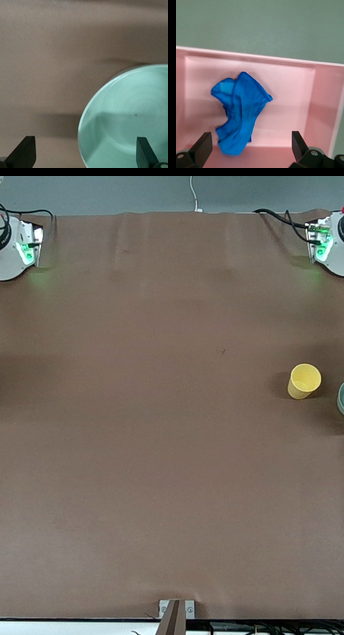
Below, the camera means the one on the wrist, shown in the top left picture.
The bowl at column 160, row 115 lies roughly 7.8 cm from the fingertips.
